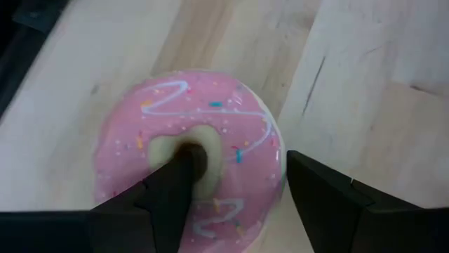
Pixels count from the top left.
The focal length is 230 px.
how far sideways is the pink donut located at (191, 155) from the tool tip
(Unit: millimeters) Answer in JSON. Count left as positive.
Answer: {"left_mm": 24}
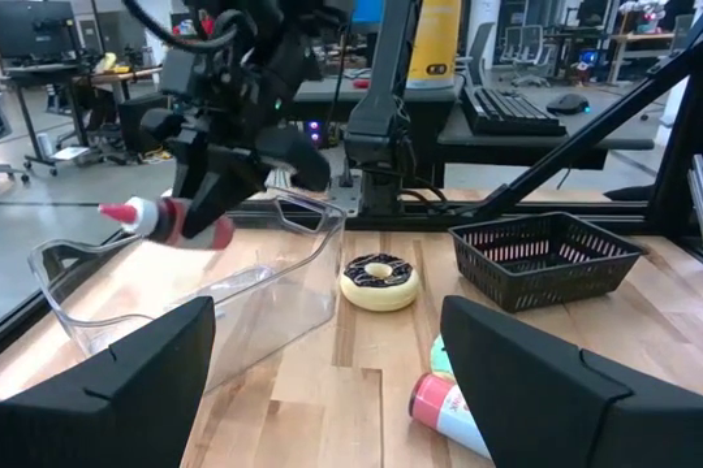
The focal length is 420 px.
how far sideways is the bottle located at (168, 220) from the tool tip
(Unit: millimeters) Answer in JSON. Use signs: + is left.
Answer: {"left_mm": 107}
